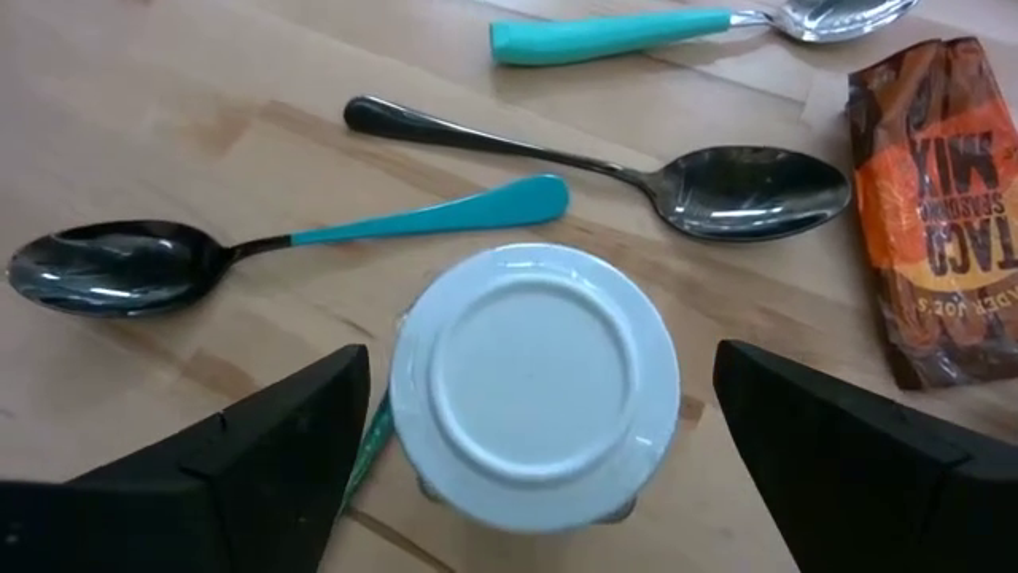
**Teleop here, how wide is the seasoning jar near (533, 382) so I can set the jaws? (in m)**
0.043 meters.

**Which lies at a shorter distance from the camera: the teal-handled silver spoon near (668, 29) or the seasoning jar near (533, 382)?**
The seasoning jar.

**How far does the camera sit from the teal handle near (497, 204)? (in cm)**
21.0 centimeters.

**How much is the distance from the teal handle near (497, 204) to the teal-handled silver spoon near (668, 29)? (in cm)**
11.5 centimeters.

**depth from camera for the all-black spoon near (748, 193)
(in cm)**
18.4 centimeters.

